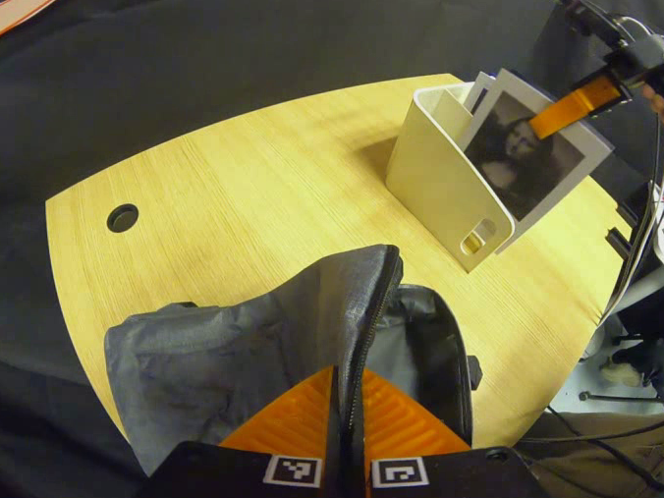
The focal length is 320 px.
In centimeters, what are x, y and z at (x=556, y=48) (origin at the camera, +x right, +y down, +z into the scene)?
(88.5, -90.5, 74.9)

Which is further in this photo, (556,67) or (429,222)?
(556,67)

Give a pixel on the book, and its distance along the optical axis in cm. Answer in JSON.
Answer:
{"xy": [526, 154], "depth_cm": 32.1}

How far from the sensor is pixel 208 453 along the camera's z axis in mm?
63

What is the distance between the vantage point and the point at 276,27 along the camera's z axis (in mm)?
389

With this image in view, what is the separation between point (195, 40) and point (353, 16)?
0.297 m

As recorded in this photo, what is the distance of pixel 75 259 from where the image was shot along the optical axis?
362mm

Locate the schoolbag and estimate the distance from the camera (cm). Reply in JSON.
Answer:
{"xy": [266, 345], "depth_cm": 32.6}

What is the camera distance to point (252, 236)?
42.9 cm

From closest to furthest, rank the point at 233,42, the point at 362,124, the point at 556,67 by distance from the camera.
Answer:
1. the point at 233,42
2. the point at 362,124
3. the point at 556,67

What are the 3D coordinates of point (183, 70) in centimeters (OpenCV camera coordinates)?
(-23.5, -31.2, 37.3)

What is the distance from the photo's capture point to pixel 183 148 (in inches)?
19.34

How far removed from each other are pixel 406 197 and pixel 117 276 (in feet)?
1.497

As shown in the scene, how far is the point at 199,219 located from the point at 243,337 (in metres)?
0.213

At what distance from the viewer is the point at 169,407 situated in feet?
0.852

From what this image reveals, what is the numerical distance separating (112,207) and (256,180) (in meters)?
0.250

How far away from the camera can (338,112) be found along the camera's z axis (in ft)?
1.967

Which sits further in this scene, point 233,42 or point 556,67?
point 556,67

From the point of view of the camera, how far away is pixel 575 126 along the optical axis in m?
0.245
